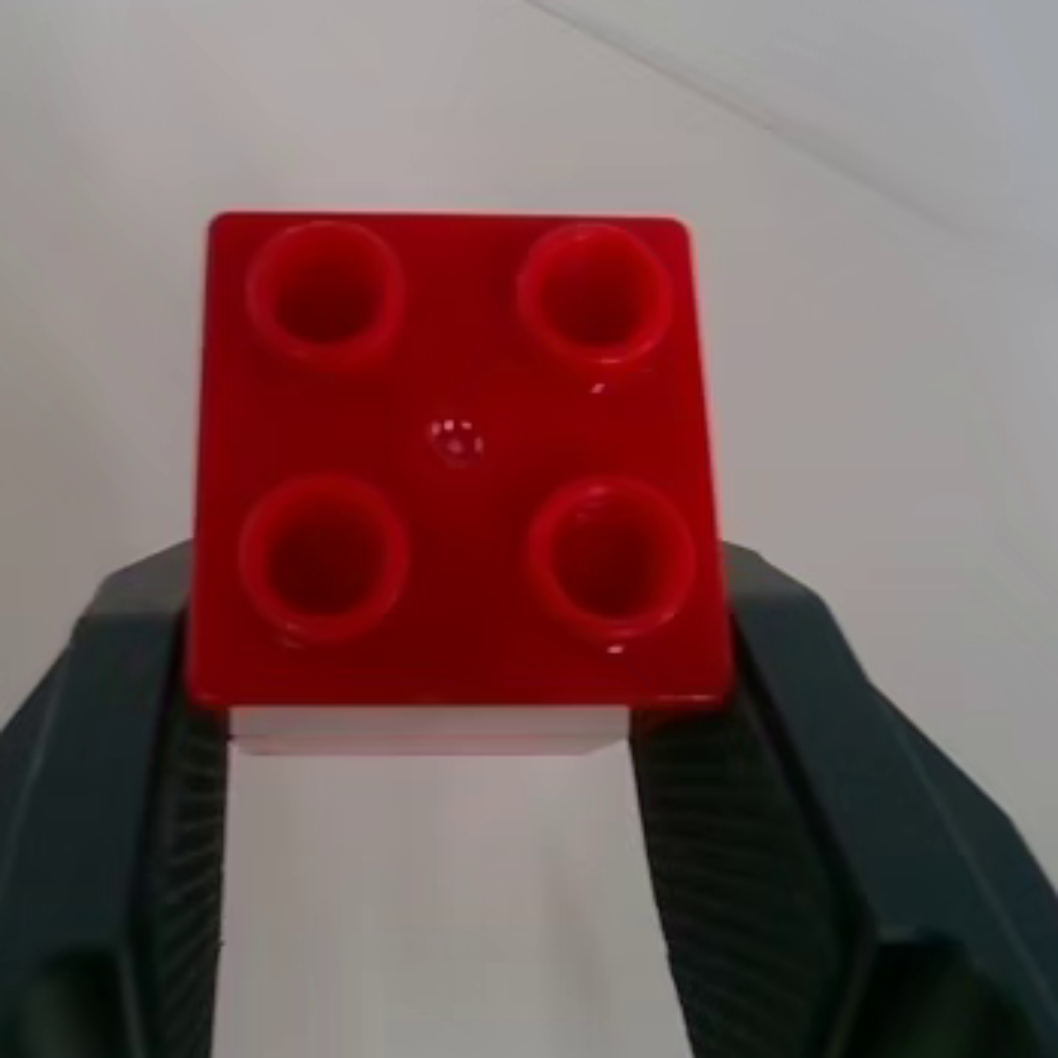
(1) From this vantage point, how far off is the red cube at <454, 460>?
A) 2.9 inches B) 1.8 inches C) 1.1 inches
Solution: A) 2.9 inches
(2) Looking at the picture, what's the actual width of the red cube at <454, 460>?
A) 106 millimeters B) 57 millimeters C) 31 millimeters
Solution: C) 31 millimeters
